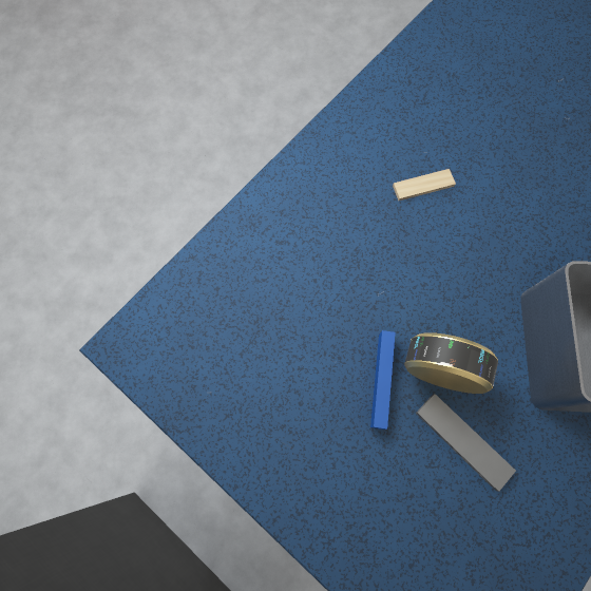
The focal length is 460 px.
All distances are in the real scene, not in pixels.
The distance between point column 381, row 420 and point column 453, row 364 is 9.7 centimeters.
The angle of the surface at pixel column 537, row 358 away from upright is 0°.
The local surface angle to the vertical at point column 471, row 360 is 81°.
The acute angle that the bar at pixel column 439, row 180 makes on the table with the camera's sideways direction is 16°.
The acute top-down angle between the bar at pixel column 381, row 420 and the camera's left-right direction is 82°.
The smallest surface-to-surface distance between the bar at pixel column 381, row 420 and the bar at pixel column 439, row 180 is 17.0 centimeters.
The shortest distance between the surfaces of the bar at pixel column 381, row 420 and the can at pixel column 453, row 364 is 1.3 centimeters.
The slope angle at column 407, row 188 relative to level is 0°.
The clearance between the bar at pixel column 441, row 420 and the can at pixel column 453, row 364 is 1.0 centimeters.
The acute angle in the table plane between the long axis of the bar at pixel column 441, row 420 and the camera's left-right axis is 45°.
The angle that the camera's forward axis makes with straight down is 17°.
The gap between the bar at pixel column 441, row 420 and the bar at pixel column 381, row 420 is 3.2 centimeters.
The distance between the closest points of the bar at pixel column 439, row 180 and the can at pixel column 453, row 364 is 17.9 centimeters.
